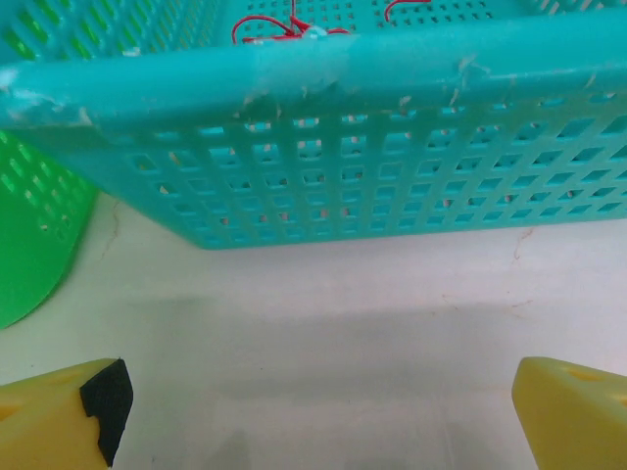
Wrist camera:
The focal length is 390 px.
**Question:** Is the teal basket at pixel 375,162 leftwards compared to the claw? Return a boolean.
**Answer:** false

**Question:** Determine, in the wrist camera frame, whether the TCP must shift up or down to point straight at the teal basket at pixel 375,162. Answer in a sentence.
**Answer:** For the jaws to point directly at the teal basket at pixel 375,162, the camera frame direction is up.

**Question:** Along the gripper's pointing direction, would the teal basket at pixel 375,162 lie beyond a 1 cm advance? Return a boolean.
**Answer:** true

